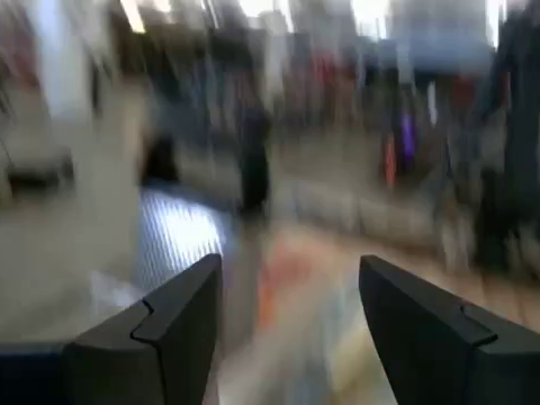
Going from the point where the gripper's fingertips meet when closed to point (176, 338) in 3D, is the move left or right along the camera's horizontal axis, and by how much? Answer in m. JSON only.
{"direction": "left", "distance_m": 0.024}

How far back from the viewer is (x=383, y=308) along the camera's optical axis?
9.0 centimetres

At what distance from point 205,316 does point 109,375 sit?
42 mm

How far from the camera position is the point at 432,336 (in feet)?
0.229

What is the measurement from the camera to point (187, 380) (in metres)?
0.073

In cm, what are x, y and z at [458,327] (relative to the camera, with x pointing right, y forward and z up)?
(3.3, 6.4, -2.2)

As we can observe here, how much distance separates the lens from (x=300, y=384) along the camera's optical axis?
326 millimetres

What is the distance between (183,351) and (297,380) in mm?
292

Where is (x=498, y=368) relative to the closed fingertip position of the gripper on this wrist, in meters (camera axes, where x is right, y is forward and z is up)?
(0.027, -0.056, -0.004)

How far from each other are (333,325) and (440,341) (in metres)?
0.325

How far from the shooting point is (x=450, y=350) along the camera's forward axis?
64 mm

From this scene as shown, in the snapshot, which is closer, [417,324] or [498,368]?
[498,368]

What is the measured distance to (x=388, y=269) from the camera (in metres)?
0.093

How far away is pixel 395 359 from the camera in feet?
0.277

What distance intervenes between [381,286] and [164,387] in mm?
56

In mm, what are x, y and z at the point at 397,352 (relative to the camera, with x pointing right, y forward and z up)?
(29, 83, -34)

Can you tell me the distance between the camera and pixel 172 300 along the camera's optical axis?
0.244ft

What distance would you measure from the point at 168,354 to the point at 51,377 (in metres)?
0.028

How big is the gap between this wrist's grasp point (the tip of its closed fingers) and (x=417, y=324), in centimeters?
4.2

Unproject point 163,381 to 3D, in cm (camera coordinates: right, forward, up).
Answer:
(-1.8, 6.0, -3.0)

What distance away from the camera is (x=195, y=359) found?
0.077m

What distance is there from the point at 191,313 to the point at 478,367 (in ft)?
0.168
